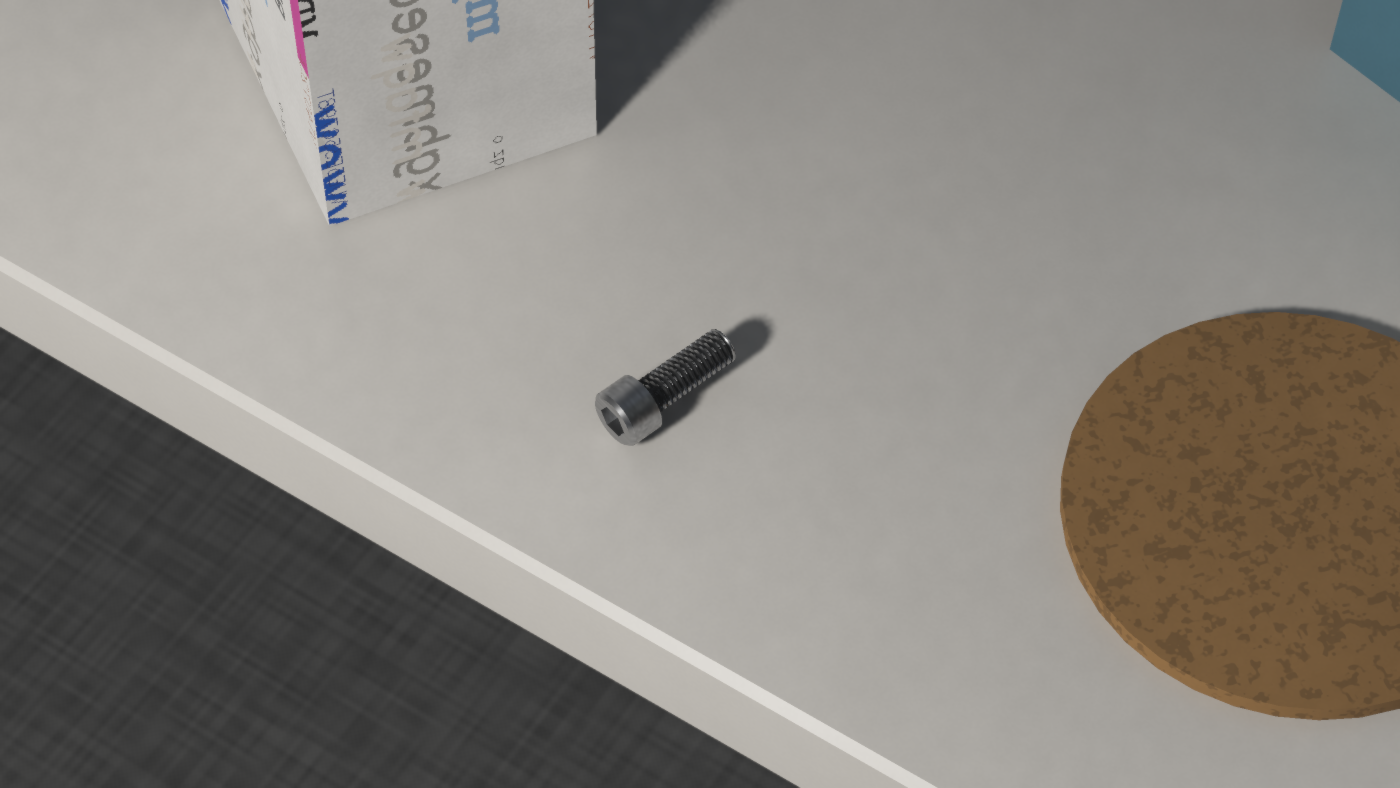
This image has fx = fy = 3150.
the bolt at <660, 388> z-depth: 61.6 centimeters.
depth reading for point <595, 265>: 64.5 centimeters.
est. distance point <595, 265> to the bolt at <660, 388>: 4.1 centimeters.
point <1239, 488> observed depth: 61.1 centimeters.
